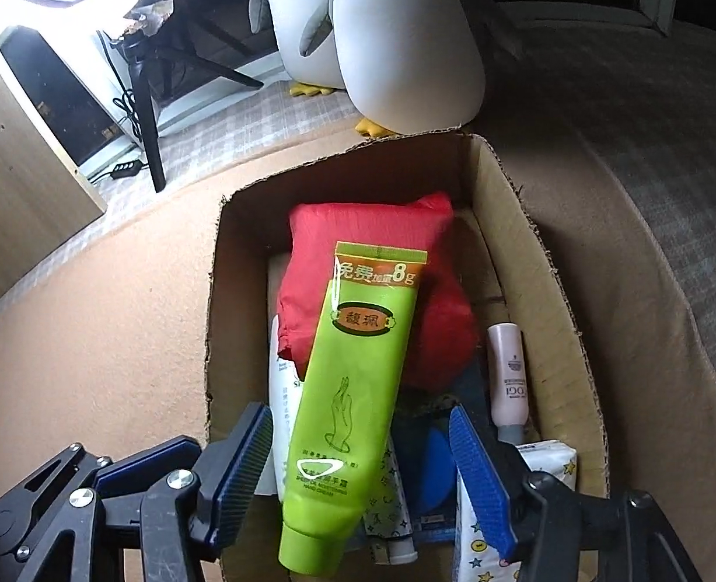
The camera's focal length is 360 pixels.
the point at (180,283) distance from viewpoint: 0.287 meters
line length the point at (200,37) to the point at (388,163): 0.370 meters
larger camera distance the point at (128,170) or the point at (244,174): The point at (128,170)
far object the point at (200,37) vs the point at (211,572): The point at (200,37)
the point at (646,327) to the point at (211,572) dist: 0.333 meters
the point at (388,163) depth from viewpoint: 0.218 meters
